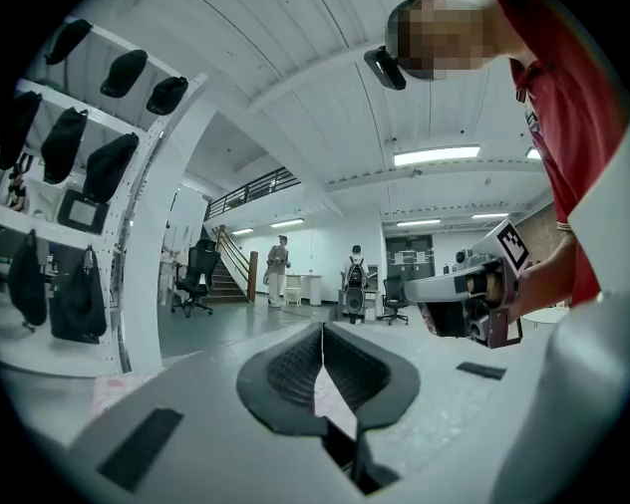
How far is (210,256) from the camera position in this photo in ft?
6.686

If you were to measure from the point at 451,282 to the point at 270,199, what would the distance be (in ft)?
13.552

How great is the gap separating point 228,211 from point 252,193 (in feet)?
3.527

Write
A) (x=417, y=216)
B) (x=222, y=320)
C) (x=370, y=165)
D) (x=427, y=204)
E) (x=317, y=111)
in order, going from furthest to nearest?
1. (x=417, y=216)
2. (x=427, y=204)
3. (x=370, y=165)
4. (x=222, y=320)
5. (x=317, y=111)

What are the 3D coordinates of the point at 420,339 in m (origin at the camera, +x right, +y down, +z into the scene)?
(1.724, 1.450, 1.982)

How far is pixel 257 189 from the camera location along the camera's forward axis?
4.384 m

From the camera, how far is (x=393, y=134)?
64.64 inches

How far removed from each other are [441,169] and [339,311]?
364.0 centimetres

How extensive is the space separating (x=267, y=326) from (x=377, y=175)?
311.7 cm

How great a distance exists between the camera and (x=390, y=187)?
9.581 feet

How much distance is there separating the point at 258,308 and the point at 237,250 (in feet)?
6.599

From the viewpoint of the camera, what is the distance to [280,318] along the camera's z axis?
2429 mm

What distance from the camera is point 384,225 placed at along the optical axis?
486.7 centimetres

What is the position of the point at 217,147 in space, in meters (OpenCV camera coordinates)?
(-3.660, -3.892, 4.420)

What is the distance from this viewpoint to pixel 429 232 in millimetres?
4766

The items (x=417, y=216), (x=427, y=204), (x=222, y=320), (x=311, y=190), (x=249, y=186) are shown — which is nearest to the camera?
(x=222, y=320)

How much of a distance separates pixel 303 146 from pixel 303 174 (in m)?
0.464

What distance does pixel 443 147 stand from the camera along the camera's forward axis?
1309 mm

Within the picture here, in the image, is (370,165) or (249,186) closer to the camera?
(370,165)

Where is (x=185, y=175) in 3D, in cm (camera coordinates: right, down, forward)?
(-559.4, -327.6, 495.1)

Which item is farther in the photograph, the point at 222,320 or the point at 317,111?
the point at 222,320

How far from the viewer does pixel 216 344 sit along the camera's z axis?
1215mm

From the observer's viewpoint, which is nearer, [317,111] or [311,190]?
[317,111]
